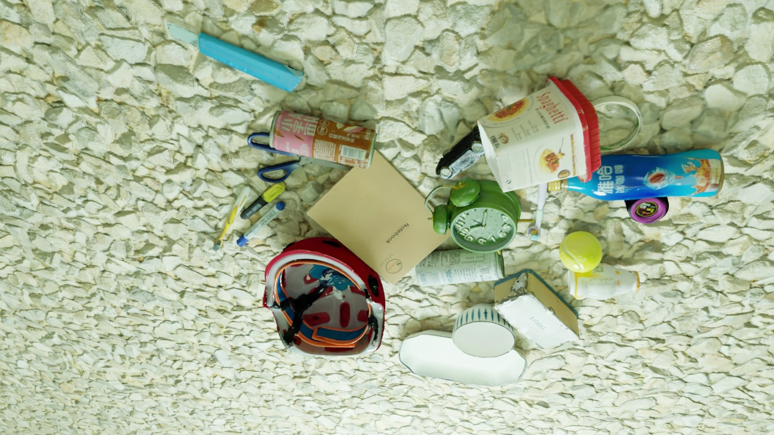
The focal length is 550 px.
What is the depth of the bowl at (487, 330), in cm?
105.3
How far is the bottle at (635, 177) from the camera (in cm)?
76.6
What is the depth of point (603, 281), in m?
0.890
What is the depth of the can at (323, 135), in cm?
79.8
